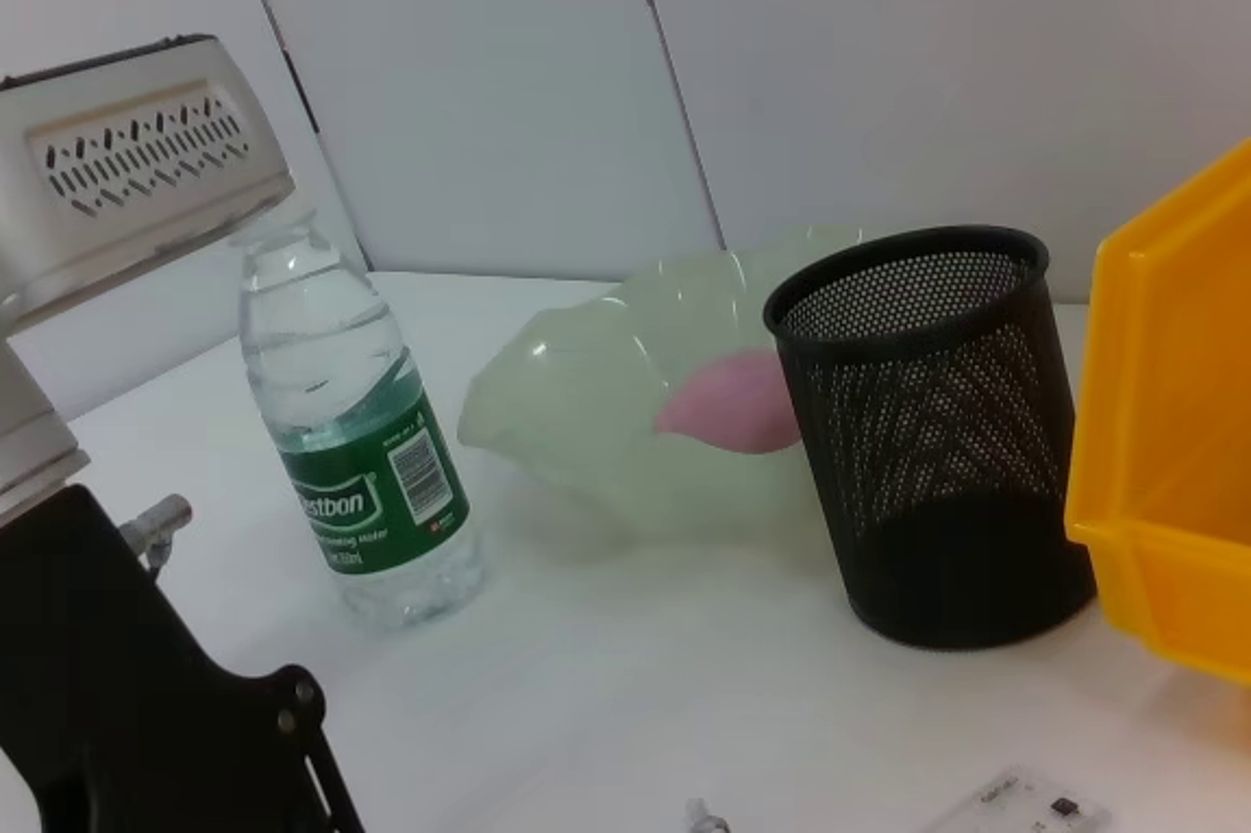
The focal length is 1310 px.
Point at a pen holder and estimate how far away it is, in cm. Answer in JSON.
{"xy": [936, 429], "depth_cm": 36.5}
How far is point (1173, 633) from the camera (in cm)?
31.4
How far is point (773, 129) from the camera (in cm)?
67.2
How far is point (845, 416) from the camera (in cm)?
37.6
